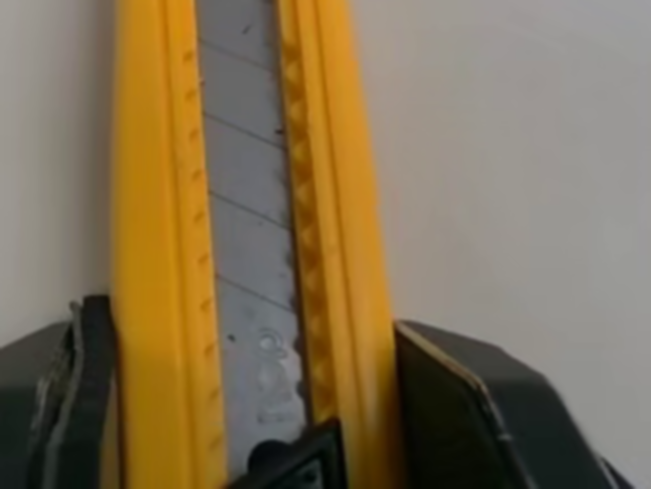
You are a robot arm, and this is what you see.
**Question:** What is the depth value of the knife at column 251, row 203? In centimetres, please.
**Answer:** approx. 10 cm

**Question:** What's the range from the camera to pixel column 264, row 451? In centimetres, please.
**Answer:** approx. 9 cm

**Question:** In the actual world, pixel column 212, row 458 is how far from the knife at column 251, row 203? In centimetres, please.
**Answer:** approx. 3 cm

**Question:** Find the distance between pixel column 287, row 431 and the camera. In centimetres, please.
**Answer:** approx. 9 cm

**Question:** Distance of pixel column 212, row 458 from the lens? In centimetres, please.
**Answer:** approx. 8 cm

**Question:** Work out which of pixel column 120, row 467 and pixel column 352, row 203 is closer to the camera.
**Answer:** pixel column 120, row 467

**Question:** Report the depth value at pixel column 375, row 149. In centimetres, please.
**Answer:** approx. 10 cm

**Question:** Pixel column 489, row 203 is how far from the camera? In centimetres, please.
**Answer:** approx. 10 cm

